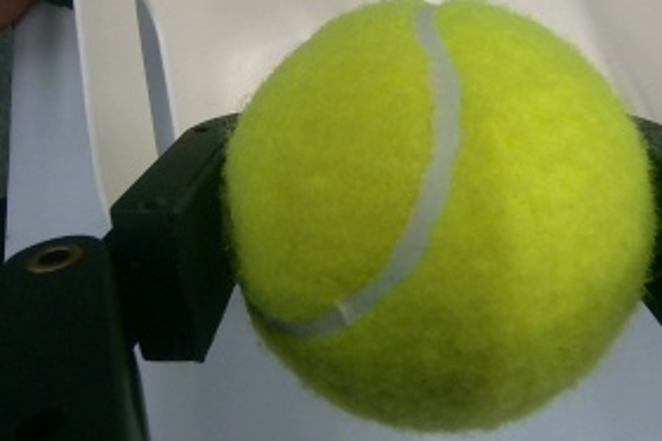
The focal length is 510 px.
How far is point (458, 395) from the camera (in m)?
0.07
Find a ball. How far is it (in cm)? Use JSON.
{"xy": [439, 194], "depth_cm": 6.2}
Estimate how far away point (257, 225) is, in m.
0.07
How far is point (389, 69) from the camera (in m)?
0.07
